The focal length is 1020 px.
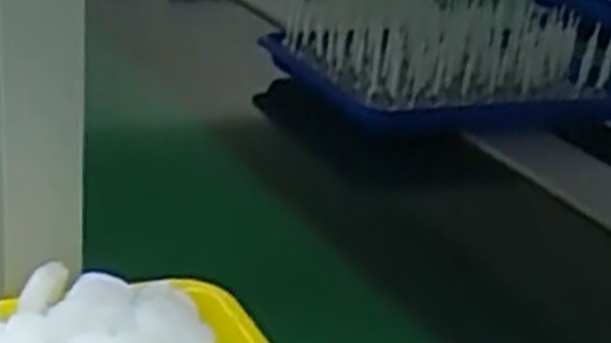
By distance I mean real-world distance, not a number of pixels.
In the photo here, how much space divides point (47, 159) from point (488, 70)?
0.401 m

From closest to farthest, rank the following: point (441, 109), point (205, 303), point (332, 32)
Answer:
point (205, 303) < point (441, 109) < point (332, 32)

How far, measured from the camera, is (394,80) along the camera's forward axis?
912 millimetres

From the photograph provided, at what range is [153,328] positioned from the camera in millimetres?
430

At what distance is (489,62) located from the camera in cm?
94.2

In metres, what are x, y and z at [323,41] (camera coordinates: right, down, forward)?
(0.018, -0.128, 1.007)

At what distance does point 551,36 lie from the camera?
100.1 cm

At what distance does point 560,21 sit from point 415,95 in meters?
0.217

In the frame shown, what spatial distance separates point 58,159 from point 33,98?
4.63 inches

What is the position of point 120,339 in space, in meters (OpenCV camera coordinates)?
(-0.075, 0.068, 0.410)

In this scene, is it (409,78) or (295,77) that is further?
(295,77)

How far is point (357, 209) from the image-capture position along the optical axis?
0.979 m

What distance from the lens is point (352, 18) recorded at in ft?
3.306

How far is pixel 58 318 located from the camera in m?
0.430

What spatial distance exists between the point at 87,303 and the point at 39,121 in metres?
0.387

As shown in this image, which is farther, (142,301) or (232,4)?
(232,4)

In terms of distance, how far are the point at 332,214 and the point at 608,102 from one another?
286mm

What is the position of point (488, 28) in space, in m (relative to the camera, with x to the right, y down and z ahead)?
(0.177, -0.139, 0.990)

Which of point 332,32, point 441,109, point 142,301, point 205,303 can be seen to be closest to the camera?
point 142,301

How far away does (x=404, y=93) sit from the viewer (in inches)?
35.64

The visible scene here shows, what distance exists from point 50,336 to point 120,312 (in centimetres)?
3.7

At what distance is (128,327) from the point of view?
42.6 centimetres

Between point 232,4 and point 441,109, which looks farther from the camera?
point 232,4
